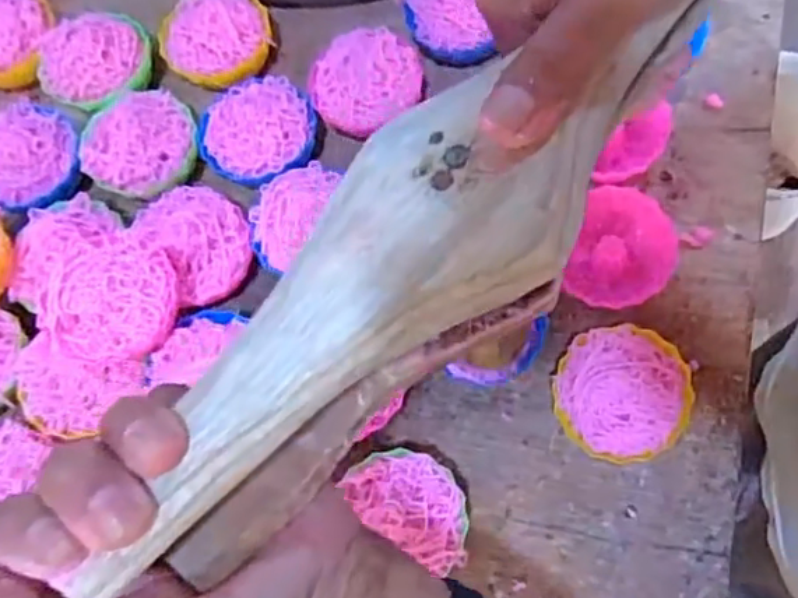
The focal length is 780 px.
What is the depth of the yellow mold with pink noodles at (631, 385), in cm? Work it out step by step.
Endpoints: (551, 391), (694, 391)
Physical size ≈ 6.6 cm
Apparent size = 694 − 551 = 143 px
Depth = focal length × physical size ÷ apparent size = 780 × 6.6 ÷ 143 = 36.0 cm
